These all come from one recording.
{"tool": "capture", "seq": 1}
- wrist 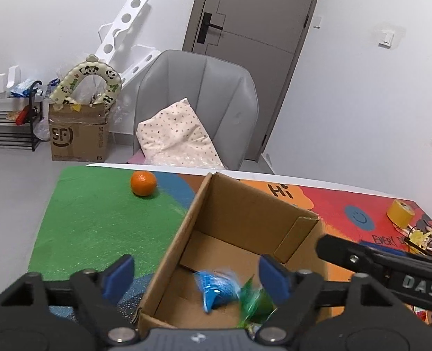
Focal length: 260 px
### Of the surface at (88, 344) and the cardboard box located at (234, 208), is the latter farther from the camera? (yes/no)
Yes.

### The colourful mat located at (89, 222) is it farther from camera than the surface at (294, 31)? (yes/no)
No.

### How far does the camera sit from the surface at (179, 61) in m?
0.93 m.

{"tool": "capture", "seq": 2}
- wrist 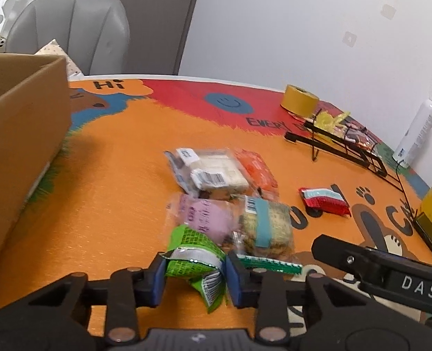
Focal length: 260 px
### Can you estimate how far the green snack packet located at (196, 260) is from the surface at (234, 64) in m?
1.41 m.

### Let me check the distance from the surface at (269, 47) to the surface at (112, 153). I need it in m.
1.10 m.

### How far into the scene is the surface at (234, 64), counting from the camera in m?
1.37 m.

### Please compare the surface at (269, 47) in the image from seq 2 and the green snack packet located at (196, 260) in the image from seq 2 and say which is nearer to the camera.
The green snack packet located at (196, 260) in the image from seq 2.

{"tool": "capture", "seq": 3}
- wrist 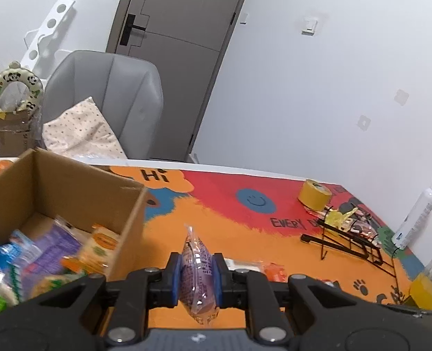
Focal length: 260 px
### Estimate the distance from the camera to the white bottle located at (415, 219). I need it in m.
0.59 m.

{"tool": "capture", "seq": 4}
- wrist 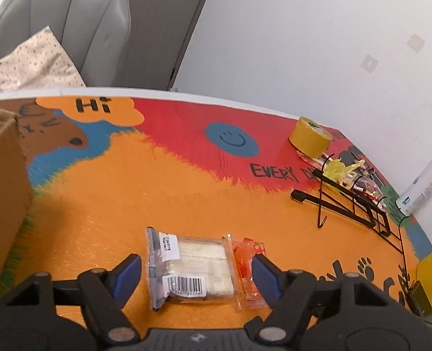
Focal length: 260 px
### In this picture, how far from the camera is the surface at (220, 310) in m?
0.19 m.

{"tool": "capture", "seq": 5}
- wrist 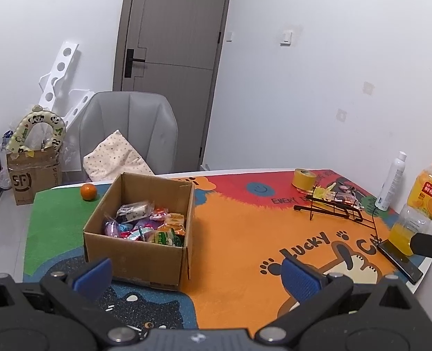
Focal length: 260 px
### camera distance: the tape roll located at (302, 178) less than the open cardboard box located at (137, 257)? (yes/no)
No.

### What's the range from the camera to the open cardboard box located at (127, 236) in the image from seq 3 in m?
0.21 m.

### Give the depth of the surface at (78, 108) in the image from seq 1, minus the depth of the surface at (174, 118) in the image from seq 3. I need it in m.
-0.67 m.

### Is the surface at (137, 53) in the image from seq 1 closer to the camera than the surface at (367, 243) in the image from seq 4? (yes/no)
No.

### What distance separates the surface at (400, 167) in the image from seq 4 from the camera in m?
0.64 m.

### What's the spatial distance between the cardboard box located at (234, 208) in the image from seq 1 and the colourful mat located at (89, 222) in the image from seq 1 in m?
0.20 m.

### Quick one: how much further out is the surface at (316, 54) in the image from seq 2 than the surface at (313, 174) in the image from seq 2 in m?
0.56 m.

